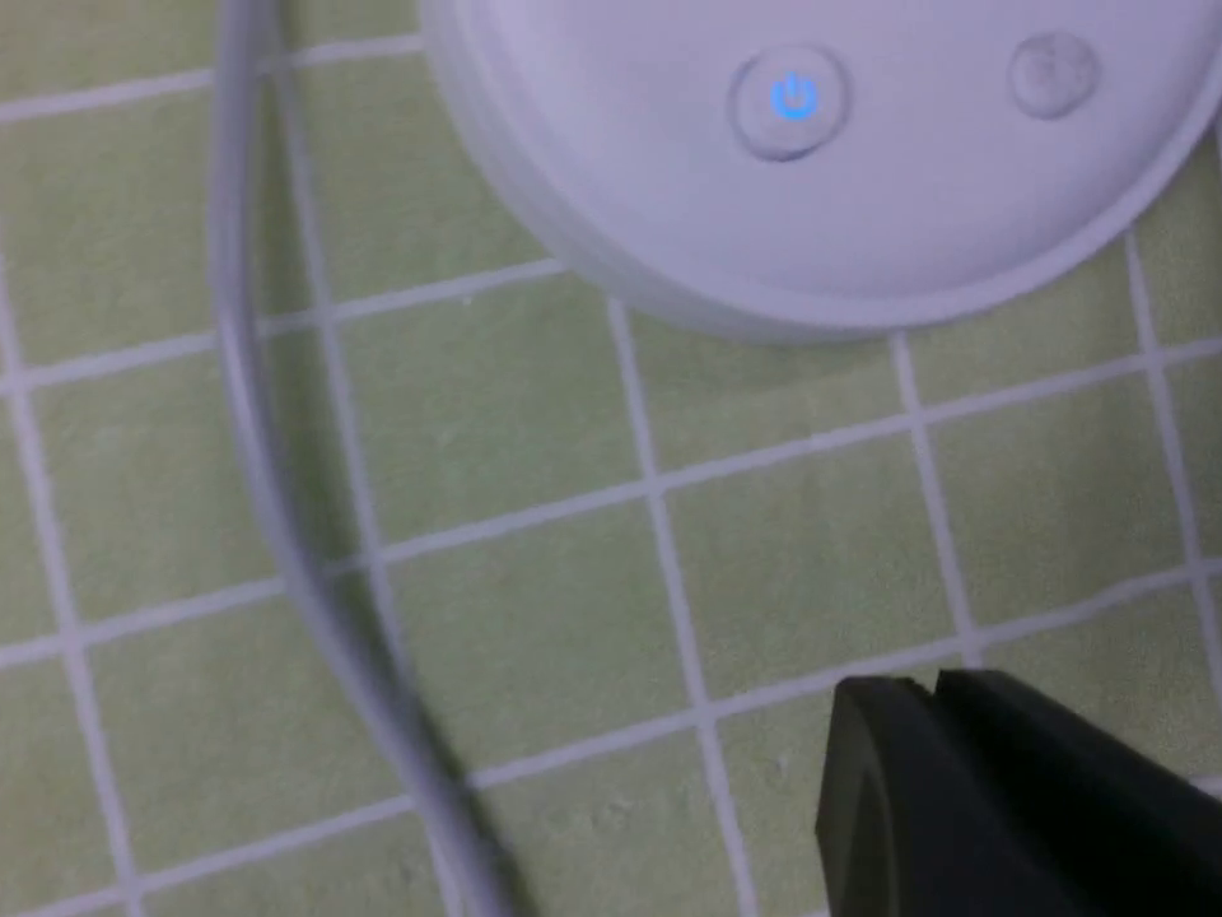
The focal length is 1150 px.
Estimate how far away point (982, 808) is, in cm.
9.3
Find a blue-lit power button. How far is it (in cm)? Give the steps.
Location: (787, 99)
Opposite edges: (730, 103), (847, 103)
Size in pixels = 847 - 730 = 117 px
Real size ≈ 1.8 cm
Depth = focal length * real size / size in pixels = 1150 * 1.8 / 117 = 17.7 cm
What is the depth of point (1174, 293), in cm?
20.9
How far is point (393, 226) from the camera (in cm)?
18.6
